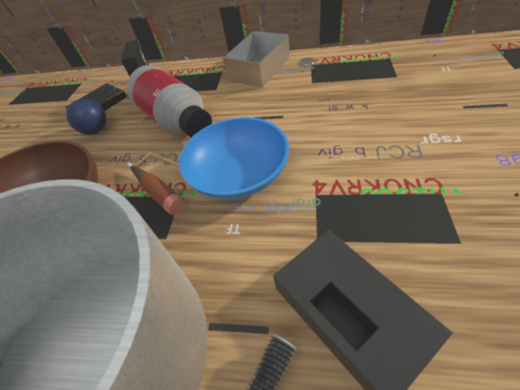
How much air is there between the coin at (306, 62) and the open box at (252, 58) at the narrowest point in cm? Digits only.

1.9

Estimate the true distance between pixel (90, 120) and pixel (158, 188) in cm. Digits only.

14.4

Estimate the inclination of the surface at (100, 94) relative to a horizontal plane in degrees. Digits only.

0

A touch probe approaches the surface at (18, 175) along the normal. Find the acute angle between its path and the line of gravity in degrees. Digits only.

48

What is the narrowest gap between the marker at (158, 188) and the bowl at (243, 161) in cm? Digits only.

1.3

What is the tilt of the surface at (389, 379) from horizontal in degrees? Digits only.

0

